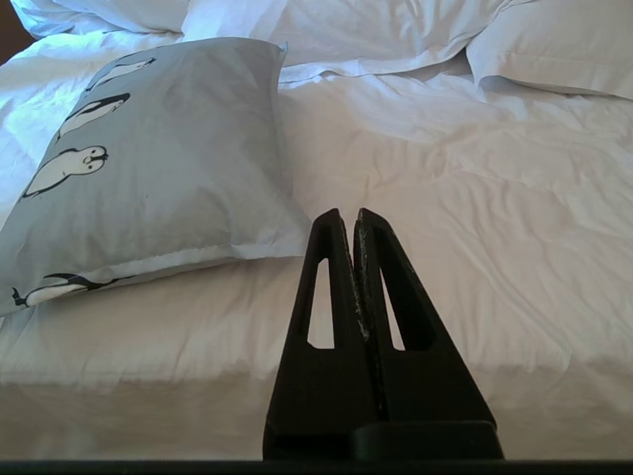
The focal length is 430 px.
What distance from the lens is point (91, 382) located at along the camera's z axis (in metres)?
0.461

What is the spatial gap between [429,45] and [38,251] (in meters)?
0.822

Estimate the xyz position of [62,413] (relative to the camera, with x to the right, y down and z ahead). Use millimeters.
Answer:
(-298, 206, 496)

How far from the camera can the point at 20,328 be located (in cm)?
47.7

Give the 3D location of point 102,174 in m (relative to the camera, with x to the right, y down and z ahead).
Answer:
(-0.221, -0.065, 0.438)

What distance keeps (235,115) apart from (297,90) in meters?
0.407

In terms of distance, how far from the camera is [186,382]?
0.460m

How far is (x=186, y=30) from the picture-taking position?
92.6cm

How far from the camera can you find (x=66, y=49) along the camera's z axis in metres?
1.050

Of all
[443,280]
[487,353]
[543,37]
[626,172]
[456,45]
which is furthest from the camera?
[456,45]

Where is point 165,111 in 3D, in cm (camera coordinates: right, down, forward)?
(-17.3, -14.4, 48.8)

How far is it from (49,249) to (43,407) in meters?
0.203

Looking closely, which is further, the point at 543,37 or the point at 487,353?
the point at 543,37

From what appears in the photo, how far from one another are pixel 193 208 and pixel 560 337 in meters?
0.413

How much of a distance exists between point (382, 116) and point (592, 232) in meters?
0.407

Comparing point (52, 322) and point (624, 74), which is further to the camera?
point (624, 74)

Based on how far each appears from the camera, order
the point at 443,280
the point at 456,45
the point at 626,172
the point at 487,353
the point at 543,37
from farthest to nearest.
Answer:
1. the point at 456,45
2. the point at 543,37
3. the point at 626,172
4. the point at 443,280
5. the point at 487,353

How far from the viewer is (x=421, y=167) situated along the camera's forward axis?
673 mm

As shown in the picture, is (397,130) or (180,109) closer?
(180,109)

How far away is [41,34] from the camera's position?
3.831 feet

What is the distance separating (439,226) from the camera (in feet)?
1.852

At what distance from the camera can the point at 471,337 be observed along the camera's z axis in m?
0.460

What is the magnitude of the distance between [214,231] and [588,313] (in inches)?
16.50
